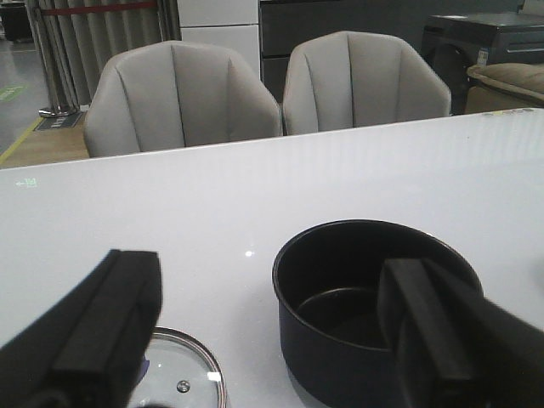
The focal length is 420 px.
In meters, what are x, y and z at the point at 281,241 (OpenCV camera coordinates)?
(0.012, 0.075, 0.554)

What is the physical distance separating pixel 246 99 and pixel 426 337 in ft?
3.446

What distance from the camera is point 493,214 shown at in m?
0.599

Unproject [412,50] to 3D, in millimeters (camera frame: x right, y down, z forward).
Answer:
(403, -388, 1208)

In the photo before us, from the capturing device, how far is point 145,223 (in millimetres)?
606

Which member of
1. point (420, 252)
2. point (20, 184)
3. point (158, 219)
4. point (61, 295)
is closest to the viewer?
point (420, 252)

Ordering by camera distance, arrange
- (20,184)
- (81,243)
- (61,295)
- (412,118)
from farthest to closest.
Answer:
1. (412,118)
2. (20,184)
3. (81,243)
4. (61,295)

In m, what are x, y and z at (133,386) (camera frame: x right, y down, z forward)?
(-0.029, 0.042, 0.088)

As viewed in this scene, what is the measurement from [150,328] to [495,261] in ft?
1.659

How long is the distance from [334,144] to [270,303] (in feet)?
1.592

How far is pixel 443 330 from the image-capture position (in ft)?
0.275

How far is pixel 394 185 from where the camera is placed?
69.0 cm

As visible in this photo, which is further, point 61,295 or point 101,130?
point 101,130

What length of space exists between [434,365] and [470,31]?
88.76 inches

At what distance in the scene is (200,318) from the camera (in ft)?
1.418

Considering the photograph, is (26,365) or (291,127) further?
(291,127)

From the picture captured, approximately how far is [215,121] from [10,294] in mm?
736

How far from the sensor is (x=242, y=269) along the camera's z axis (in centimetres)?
50.2

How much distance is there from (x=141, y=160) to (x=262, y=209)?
31.2 cm

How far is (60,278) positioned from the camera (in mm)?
503

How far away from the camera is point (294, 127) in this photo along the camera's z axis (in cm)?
110.8

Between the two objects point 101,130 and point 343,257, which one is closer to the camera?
point 343,257

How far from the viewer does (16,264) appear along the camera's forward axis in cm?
53.0
